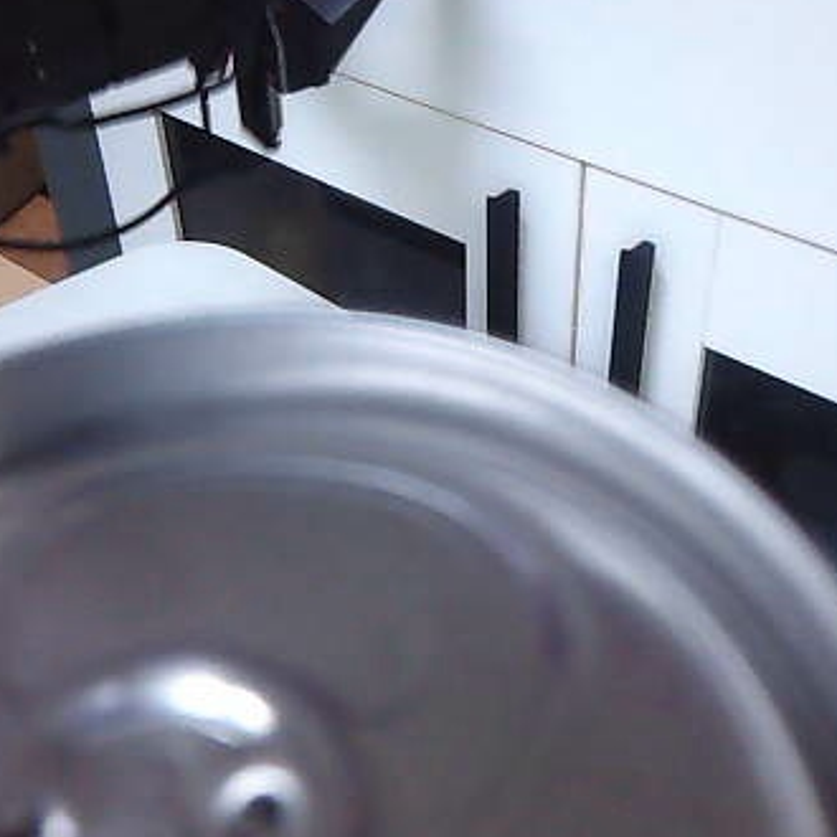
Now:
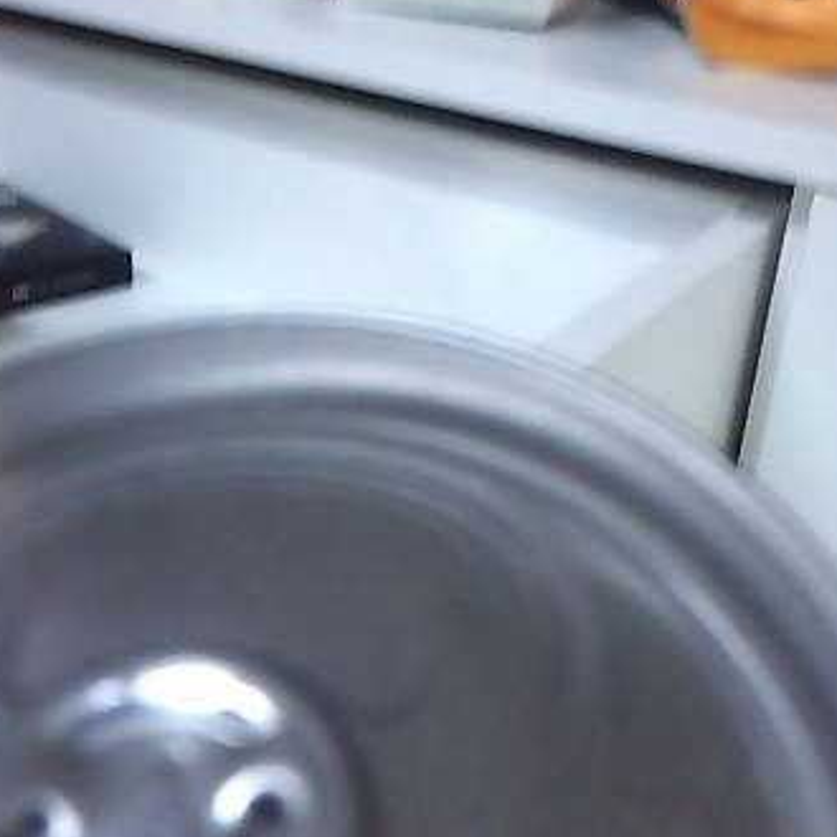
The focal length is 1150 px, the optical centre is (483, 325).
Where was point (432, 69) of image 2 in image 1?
out of view
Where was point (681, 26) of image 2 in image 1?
out of view
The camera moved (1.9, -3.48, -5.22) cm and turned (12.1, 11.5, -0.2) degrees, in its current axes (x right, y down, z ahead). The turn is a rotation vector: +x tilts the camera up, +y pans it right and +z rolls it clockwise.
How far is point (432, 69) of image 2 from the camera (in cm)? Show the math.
Same point in image 1: out of view, so can't triangulate
Depth ≈ 47.3 cm
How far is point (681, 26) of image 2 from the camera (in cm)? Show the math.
Same point in image 1: out of view, so can't triangulate
Depth ≈ 62.6 cm
